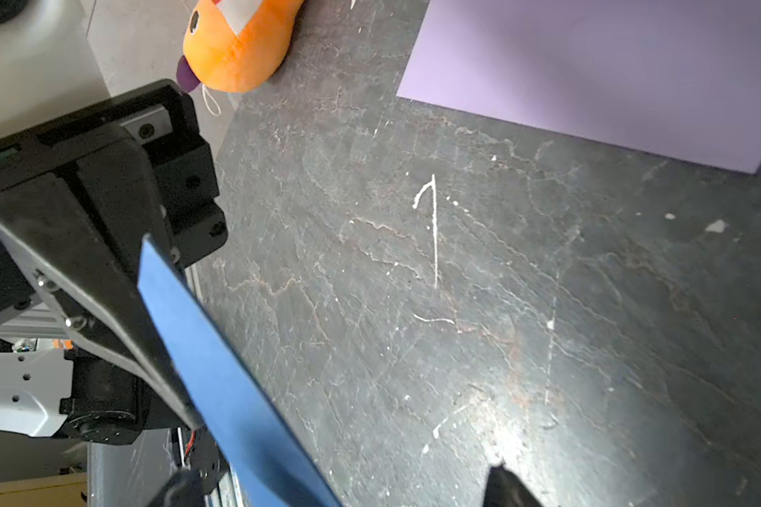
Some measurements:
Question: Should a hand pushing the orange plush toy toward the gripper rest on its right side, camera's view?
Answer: no

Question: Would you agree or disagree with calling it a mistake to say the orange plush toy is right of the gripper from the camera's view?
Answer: agree

